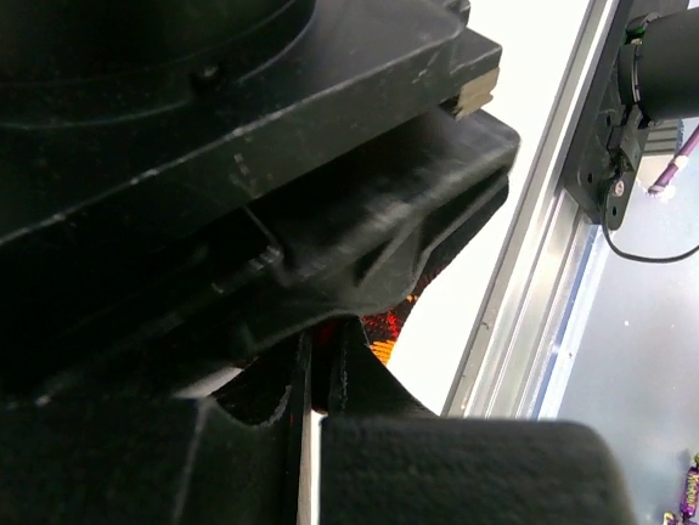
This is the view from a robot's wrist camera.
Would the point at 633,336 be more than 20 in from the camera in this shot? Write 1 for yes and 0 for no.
0
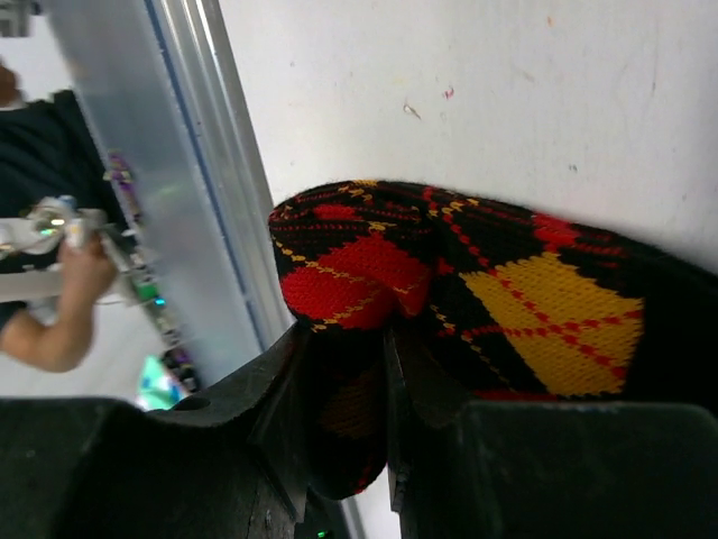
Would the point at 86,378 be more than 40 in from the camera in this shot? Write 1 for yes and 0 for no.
1
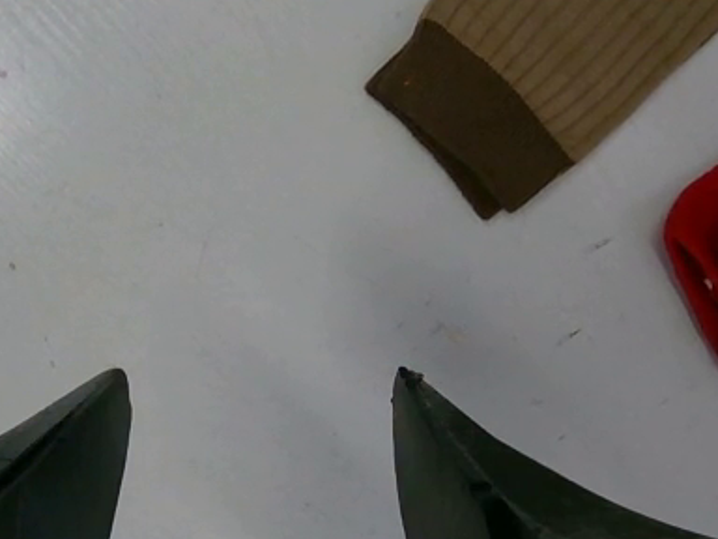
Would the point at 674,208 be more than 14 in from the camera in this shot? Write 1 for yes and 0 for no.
0
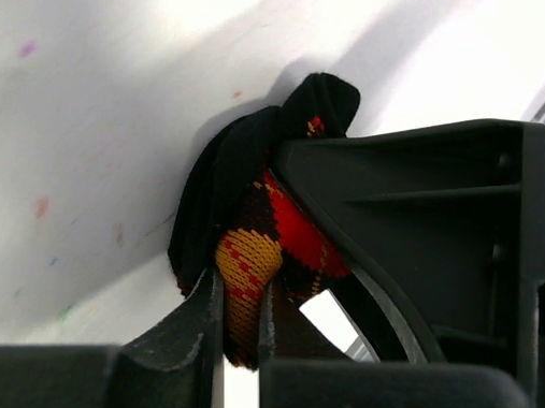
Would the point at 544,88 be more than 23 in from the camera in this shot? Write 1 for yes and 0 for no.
0
